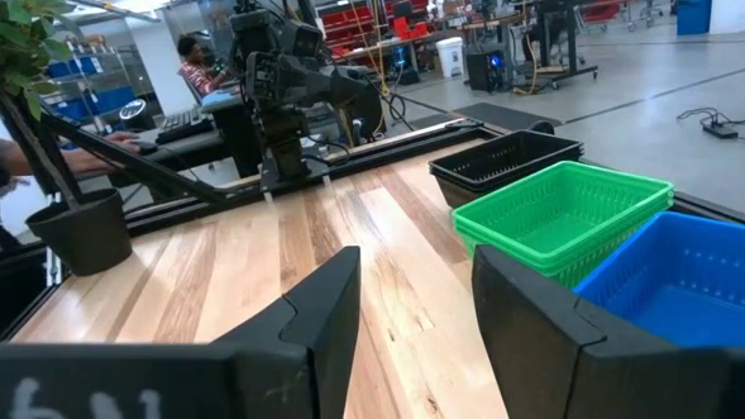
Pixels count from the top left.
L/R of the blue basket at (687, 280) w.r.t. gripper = right
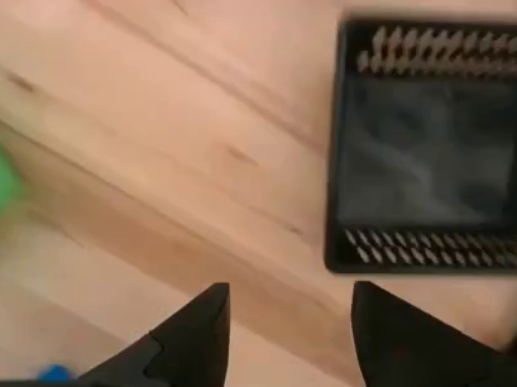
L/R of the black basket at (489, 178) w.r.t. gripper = right
